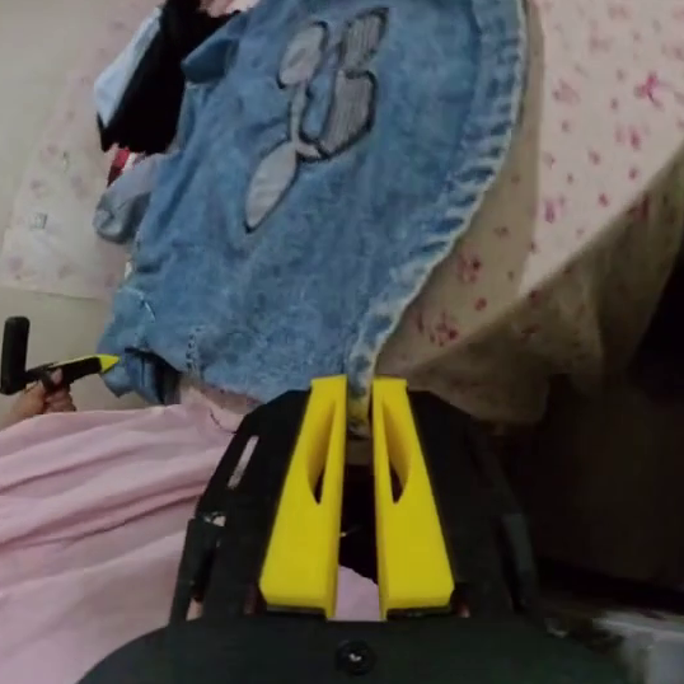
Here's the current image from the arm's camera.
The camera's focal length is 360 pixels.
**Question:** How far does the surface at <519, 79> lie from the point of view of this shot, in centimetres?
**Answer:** 18.2 cm.

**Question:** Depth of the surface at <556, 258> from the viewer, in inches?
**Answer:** 6.9 in.

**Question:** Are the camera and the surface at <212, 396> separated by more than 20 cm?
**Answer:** Yes.

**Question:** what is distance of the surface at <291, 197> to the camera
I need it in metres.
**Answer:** 0.335 m.

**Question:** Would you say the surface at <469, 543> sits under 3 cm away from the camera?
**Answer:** No.

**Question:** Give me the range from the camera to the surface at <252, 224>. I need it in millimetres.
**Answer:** 380 mm.

